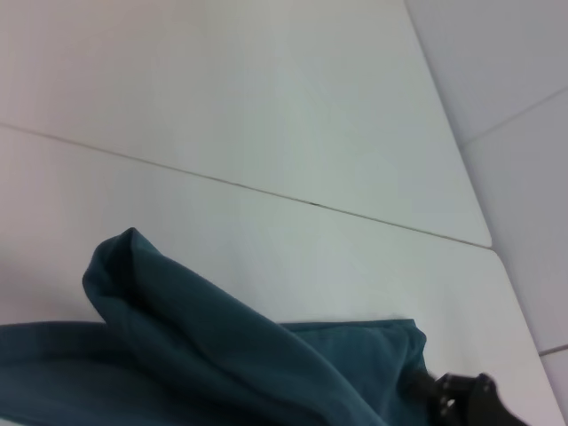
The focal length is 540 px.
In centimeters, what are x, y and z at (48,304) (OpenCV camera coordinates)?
(-13.9, 5.4, 33.0)

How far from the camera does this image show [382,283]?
608mm

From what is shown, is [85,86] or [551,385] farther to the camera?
[551,385]

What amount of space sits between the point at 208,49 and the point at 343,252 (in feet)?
0.838

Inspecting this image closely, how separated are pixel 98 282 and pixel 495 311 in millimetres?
623

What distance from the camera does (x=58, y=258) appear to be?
348 mm

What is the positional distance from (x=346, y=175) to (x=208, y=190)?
9.15 inches

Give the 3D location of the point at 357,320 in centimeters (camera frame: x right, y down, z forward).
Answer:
(7.9, 10.5, 54.4)

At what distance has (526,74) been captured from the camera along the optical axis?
917 millimetres

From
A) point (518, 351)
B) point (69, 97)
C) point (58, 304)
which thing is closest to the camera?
point (58, 304)

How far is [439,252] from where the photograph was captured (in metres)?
0.747

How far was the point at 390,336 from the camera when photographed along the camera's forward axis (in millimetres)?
554

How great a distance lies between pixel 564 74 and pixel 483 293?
0.384 metres

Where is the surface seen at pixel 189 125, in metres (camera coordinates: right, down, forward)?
(-0.081, -0.082, 0.492)

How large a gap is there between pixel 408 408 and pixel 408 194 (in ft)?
1.069

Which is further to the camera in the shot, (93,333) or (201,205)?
(201,205)

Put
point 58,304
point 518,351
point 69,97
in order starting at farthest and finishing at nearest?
point 518,351 > point 69,97 > point 58,304

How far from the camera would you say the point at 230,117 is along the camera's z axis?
540mm

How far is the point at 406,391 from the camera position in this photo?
1.717ft

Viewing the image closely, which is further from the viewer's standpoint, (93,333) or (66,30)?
(66,30)

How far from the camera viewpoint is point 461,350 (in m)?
0.669

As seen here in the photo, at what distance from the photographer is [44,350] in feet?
1.040

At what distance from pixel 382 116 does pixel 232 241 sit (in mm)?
428
